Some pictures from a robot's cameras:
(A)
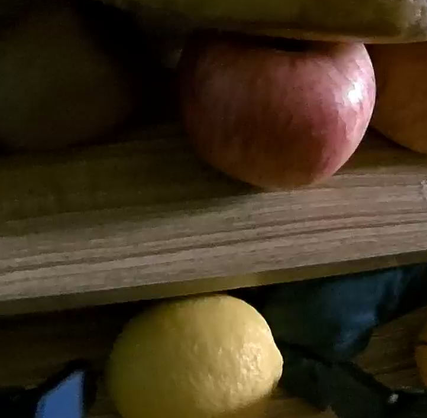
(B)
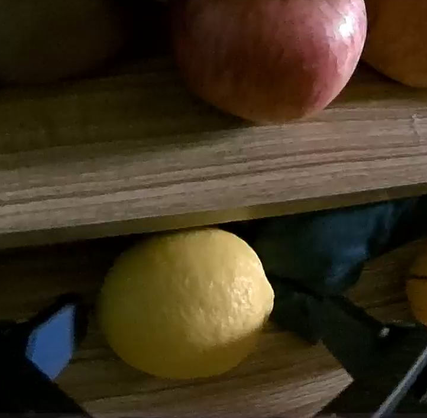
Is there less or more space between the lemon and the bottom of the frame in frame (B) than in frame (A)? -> More.
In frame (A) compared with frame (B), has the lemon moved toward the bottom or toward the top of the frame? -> Toward the bottom.
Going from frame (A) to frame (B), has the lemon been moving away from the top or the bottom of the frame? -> The bottom.
